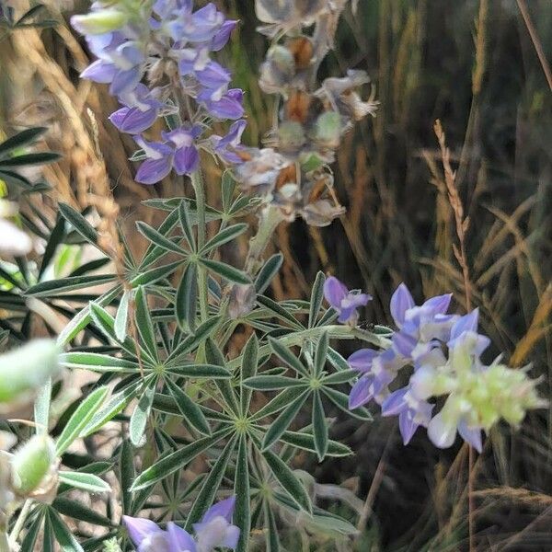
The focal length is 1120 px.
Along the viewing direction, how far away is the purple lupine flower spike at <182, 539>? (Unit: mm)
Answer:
253 mm
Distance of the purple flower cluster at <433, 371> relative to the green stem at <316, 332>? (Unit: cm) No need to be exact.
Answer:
5 cm
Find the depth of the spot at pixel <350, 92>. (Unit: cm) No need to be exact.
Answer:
24 cm
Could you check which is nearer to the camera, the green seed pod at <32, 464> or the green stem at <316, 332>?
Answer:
The green seed pod
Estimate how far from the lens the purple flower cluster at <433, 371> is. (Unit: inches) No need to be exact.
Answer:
10 in
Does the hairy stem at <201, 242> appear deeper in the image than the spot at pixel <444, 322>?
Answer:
Yes
